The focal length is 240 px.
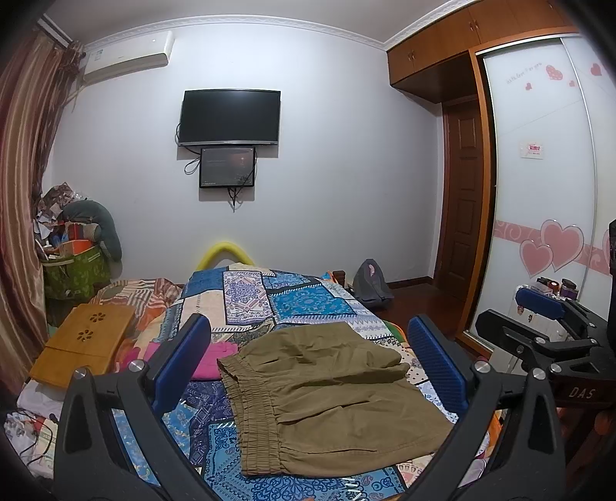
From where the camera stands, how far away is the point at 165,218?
5.020 feet

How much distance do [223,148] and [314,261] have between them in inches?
45.80

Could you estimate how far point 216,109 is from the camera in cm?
140.0

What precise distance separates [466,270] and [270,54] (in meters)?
2.641

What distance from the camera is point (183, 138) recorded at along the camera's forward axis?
4.533ft

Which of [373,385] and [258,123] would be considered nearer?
[373,385]

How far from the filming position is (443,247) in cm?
225.9

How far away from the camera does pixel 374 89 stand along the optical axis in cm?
179.4

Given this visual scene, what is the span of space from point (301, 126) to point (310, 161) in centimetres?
29.8

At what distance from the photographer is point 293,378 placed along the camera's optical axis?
0.412 meters

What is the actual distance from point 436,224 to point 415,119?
116.3 cm

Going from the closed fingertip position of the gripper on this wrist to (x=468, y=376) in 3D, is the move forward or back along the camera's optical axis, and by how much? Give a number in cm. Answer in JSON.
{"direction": "back", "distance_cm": 6.9}

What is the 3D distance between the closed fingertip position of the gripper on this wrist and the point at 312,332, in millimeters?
507

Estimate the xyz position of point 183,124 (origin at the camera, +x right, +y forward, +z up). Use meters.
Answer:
(-0.902, 1.351, 0.889)

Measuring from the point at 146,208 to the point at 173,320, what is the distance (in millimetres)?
1198

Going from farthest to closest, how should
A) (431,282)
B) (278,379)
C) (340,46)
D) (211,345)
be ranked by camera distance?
1. (431,282)
2. (340,46)
3. (211,345)
4. (278,379)

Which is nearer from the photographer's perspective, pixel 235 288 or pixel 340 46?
pixel 235 288

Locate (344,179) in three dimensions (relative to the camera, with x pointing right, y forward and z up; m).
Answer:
(0.297, 1.915, 0.576)

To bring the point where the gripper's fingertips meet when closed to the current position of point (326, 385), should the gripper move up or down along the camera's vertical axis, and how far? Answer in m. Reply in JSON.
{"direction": "down", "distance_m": 0.236}

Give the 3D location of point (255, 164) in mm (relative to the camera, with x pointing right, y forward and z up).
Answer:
(-398, 1657, 623)

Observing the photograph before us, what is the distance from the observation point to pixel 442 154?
84.41 inches

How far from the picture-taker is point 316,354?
53.0cm

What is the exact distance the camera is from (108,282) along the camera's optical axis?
136.3cm

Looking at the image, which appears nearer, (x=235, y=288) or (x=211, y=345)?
(x=211, y=345)

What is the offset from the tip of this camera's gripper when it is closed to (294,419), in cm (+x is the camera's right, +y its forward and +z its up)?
(-2.3, 16.7, -23.1)

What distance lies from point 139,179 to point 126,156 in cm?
23.5

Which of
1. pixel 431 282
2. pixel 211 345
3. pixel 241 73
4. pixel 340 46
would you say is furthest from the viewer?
pixel 431 282
